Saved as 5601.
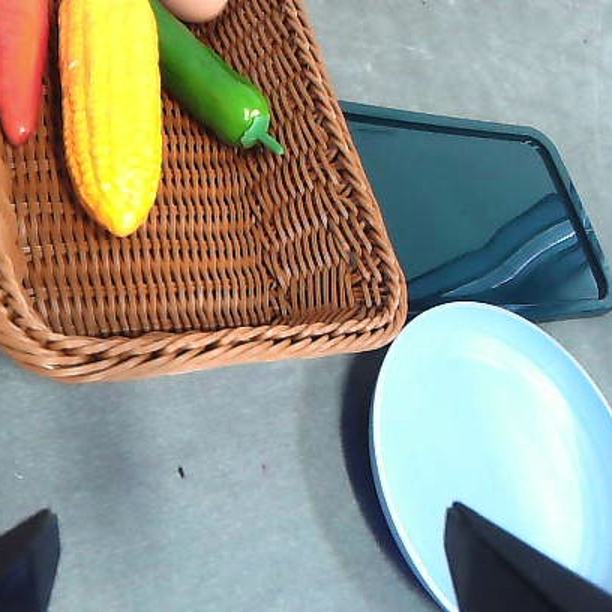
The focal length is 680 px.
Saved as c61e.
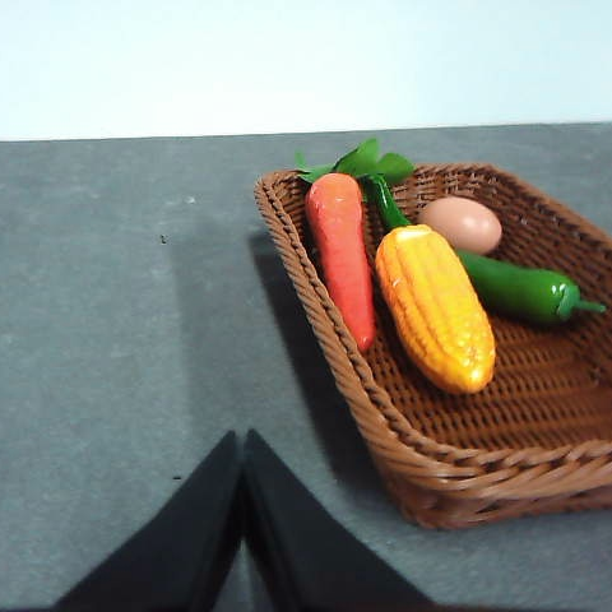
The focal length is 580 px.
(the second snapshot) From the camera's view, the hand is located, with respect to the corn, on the left.
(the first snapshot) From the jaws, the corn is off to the left as seen in the photo.
